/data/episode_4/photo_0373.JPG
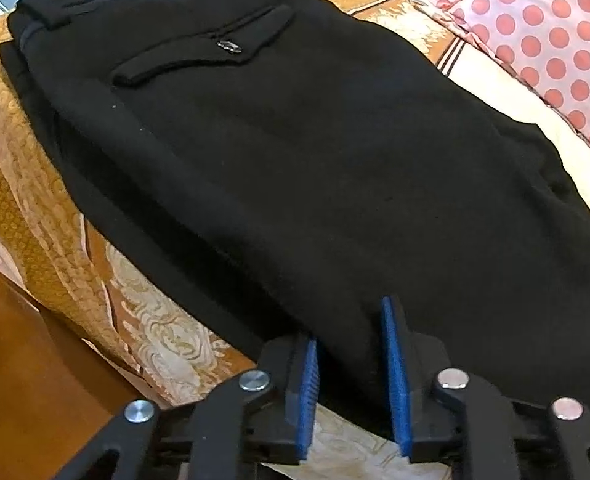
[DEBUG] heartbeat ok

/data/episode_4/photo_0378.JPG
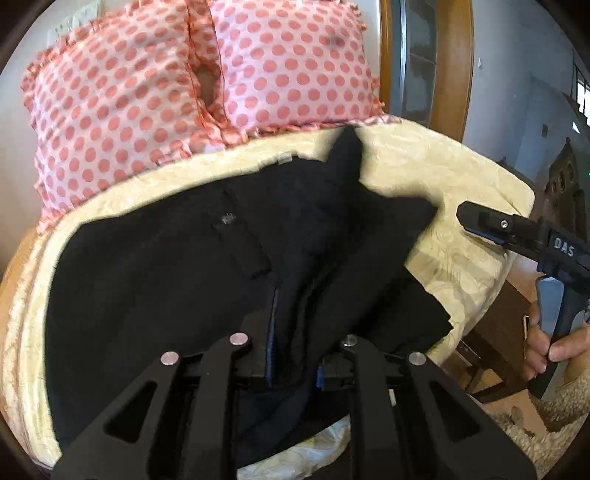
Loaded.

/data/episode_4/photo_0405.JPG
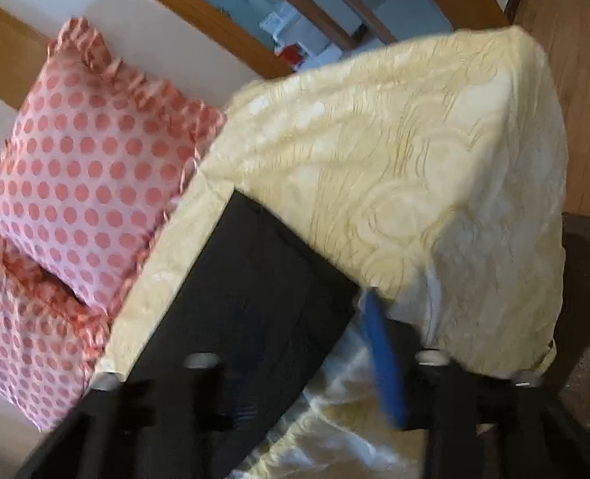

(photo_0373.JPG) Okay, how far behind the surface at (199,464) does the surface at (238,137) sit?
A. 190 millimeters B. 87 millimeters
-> B
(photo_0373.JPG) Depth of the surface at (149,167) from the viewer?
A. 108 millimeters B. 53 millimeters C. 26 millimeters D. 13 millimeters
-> A
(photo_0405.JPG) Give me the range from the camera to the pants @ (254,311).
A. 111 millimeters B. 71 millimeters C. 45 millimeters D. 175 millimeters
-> D
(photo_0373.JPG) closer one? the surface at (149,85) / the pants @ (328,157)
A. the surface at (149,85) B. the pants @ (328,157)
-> A
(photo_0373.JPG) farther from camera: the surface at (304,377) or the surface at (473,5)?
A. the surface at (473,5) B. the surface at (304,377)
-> A
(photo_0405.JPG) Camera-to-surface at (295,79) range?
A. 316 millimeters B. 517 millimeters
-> A
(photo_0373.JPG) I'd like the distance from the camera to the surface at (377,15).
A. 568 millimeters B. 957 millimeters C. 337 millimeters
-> C
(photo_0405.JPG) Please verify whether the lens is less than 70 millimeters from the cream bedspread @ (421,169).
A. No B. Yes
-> A
